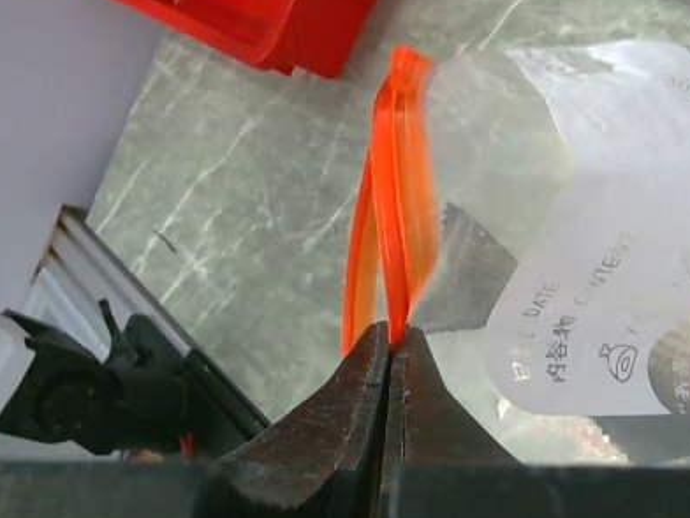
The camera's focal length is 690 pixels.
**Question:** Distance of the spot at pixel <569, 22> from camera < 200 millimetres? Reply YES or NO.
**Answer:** NO

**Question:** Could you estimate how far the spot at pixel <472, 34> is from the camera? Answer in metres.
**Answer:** 0.437 metres

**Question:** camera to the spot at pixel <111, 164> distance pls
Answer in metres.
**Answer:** 0.719 metres

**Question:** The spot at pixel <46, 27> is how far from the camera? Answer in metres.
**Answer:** 0.668 metres

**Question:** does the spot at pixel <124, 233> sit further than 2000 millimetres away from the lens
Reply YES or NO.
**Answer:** NO

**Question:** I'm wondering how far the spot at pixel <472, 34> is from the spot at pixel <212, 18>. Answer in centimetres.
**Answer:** 29.0 centimetres

